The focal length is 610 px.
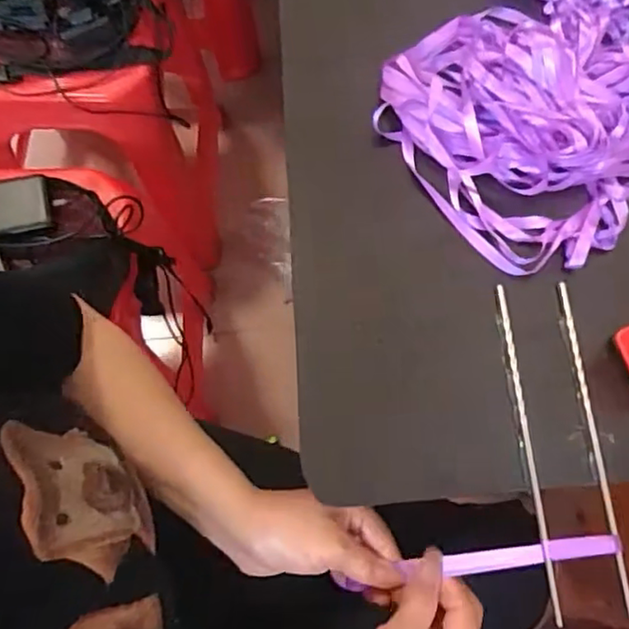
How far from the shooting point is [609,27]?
1.710 ft

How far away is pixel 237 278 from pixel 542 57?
86.6 cm

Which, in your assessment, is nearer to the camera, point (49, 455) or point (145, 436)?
point (49, 455)

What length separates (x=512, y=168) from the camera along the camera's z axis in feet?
1.56

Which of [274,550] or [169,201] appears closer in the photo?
[274,550]

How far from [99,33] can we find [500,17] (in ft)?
1.91

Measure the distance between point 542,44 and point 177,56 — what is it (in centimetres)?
101.6

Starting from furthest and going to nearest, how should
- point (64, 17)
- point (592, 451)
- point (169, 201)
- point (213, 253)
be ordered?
point (213, 253), point (169, 201), point (64, 17), point (592, 451)

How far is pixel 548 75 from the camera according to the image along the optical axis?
473 mm

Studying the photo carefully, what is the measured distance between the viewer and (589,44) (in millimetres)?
507

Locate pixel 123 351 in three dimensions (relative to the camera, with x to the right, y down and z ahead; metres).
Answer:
(-0.138, 0.026, 0.462)

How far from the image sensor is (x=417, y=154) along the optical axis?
19.30 inches

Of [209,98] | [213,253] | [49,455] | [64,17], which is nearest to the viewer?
[49,455]

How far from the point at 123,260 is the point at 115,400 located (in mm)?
342

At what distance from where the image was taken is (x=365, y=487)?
0.41 meters

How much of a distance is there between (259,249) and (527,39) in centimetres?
83.3

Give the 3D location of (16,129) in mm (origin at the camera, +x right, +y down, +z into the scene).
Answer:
(-430, -270, 917)

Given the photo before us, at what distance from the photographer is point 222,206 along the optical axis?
48.86 inches

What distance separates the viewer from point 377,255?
488 mm

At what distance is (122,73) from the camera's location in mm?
850

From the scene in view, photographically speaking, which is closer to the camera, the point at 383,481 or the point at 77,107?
the point at 383,481

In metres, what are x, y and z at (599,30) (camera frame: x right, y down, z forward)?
(0.252, -0.250, 0.512)

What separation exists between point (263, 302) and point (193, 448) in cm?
84.6
